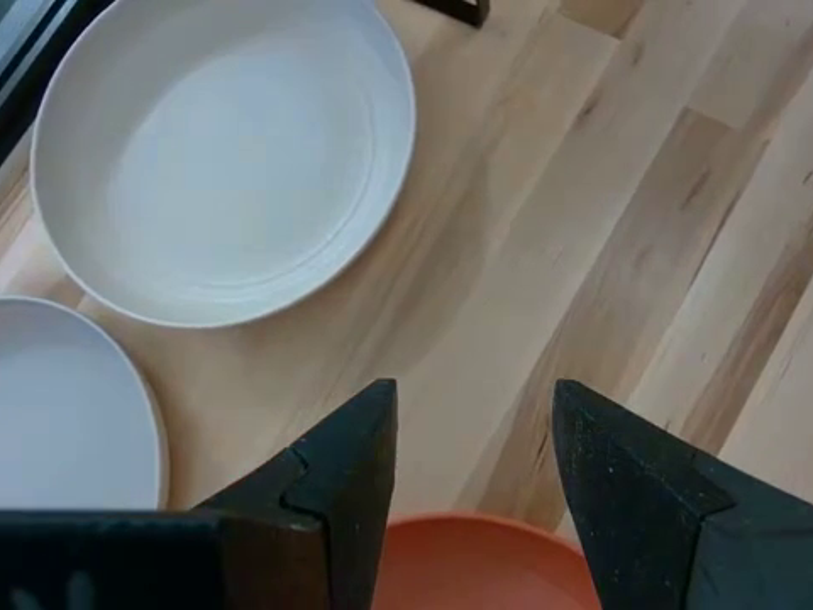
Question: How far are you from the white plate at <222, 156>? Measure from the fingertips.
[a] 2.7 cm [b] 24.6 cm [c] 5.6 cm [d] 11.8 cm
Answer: [b]

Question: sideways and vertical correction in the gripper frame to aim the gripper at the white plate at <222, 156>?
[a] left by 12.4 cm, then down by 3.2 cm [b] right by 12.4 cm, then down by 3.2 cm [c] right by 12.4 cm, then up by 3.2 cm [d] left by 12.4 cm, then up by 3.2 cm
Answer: [d]

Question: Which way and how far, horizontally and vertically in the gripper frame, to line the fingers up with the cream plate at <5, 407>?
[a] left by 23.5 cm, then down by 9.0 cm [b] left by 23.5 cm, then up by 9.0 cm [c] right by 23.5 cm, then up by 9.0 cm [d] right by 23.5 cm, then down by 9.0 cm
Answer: [a]

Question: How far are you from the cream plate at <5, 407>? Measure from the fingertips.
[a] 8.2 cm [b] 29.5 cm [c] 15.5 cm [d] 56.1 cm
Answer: [b]

